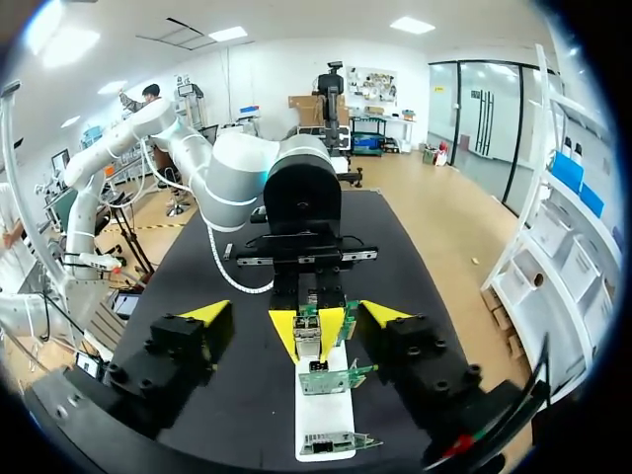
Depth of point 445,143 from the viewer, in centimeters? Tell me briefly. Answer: Looking through the camera, point 445,143 is about 304.3 cm away.
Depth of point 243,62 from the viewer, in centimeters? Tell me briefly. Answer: Looking through the camera, point 243,62 is about 262.9 cm away.
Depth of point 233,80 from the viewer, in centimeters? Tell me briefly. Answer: Looking through the camera, point 233,80 is about 281.1 cm away.
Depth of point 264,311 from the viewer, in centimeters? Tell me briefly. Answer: Looking through the camera, point 264,311 is about 36.5 cm away.
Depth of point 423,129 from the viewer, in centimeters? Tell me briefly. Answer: Looking through the camera, point 423,129 is about 357.3 cm away.
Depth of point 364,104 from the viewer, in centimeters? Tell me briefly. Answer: Looking through the camera, point 364,104 is about 331.5 cm away.
